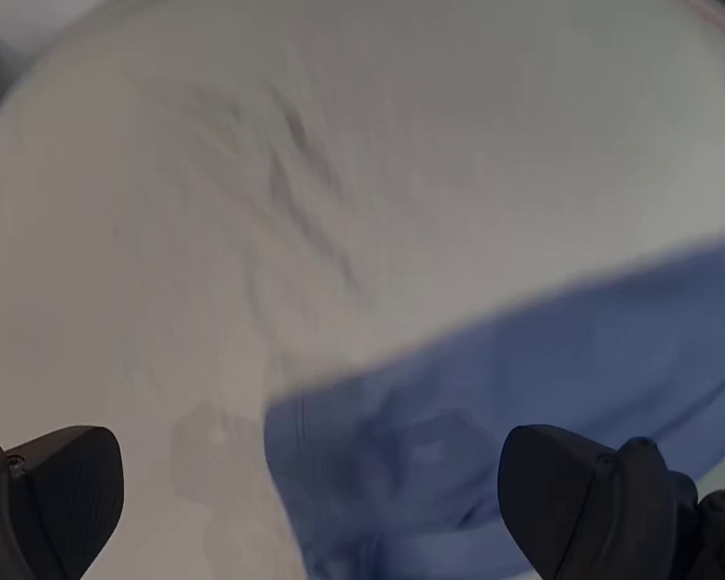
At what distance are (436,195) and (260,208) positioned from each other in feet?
0.429

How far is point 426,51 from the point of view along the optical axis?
32.9 centimetres

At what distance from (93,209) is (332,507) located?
337 millimetres

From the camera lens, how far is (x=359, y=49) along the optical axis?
1.121 ft

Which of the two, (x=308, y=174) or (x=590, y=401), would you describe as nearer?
(x=590, y=401)

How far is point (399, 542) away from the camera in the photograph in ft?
0.551

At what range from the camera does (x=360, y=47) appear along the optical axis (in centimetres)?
34.3

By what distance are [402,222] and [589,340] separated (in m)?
0.147

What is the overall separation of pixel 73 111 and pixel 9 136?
21.9 cm

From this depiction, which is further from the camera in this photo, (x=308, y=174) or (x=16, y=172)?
(x=16, y=172)

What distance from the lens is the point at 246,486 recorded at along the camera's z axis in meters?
0.181

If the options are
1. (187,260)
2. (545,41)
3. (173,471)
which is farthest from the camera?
(545,41)

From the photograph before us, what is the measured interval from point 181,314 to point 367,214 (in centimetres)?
14.9

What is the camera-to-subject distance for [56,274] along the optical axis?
0.253 m

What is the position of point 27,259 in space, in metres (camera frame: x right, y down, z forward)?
(-0.349, -0.024, 0.266)

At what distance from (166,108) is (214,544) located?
423mm

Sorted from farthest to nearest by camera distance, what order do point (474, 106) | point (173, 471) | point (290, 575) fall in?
point (474, 106) → point (173, 471) → point (290, 575)

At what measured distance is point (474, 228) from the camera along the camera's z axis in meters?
0.237

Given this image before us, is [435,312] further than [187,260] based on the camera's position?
No

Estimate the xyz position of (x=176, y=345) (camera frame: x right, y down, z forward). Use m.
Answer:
(-0.124, 0.040, 0.219)

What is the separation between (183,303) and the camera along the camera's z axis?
23.2 cm

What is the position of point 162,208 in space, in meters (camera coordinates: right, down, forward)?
(-0.170, -0.068, 0.271)

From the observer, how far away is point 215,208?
0.264 m
